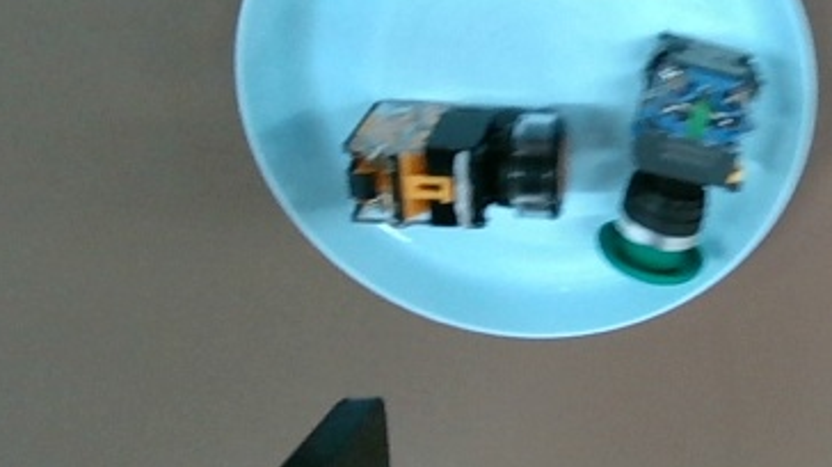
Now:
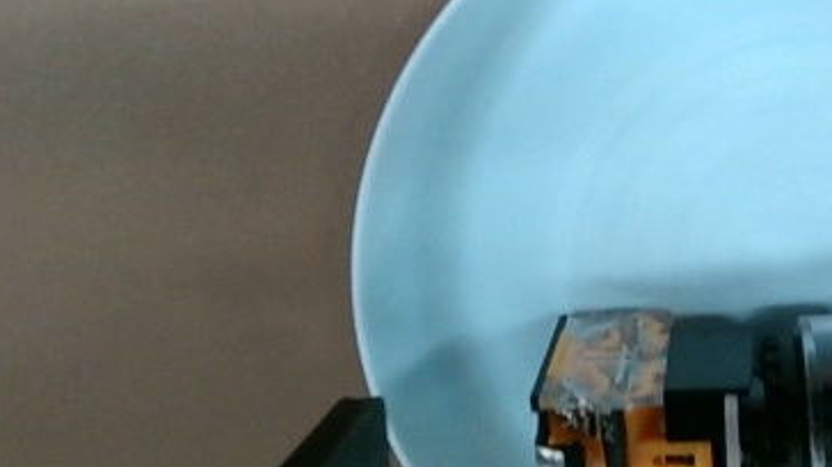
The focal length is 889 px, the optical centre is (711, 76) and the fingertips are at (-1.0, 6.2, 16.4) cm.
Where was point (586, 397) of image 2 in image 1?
[380, 147]
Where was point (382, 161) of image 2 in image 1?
out of view
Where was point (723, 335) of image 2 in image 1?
[471, 119]
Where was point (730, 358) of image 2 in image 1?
[470, 132]
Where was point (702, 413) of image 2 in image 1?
[447, 161]
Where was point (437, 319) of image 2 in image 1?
[294, 97]
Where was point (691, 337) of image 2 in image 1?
[452, 119]
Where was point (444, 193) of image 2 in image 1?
[299, 19]
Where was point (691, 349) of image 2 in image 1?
[450, 125]
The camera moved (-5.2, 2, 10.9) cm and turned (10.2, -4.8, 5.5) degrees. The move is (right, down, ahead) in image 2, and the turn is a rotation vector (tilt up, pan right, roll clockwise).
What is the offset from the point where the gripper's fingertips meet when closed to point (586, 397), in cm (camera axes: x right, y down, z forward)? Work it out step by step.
In image 1: (380, 147)
Lens distortion: small
With the camera's turn undone = (380, 147) rotated by (-10.2, 4.8, -5.5) degrees = (469, 335)
Shift in x = 469 − 586 = -117 px
Pixels from centre = 469 − 711 = -242 px
Depth = (focal length × move right − pixels from centre × move ahead) / shift = (889 × (-5.2) − (-242) × 10.9) / (-117) = (-4622.8 − (-2637.8)) / (-117) = -1985 / (-117) = 17.0 cm
Right of the camera = (x − centre x) × depth / focal length = (586 − 711) × 17.0 / 889 = -2.4 cm
Down from the camera = (y − centre y) × depth / focal length = (397 − 76) × 17.0 / 889 = 6.1 cm
Offset = (right, down, depth) − fingertips = (-2.4, 6.1, 17.0) − (-1.0, 6.2, 16.4) = (-1.4, -0.1, 0.6) cm
Would the fingertips close on that exact spot? yes
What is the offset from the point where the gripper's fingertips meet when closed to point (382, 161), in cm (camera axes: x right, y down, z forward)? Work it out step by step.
In image 1: out of view, so can't triangulate
Depth by eye ≈ 17.0 cm
Right of the camera = (x − centre x) × depth / focal length = (382 − 711) × 17.0 / 889 = -6.3 cm
Down from the camera = (y − centre y) × depth / focal length = (161 − 76) × 17.0 / 889 = 1.6 cm
Offset = (right, down, depth) − fingertips = (-6.3, 1.6, 17.0) − (-1.0, 6.2, 16.4) = (-5.3, -4.6, 0.6) cm
Would the fingertips close on that exact spot? no
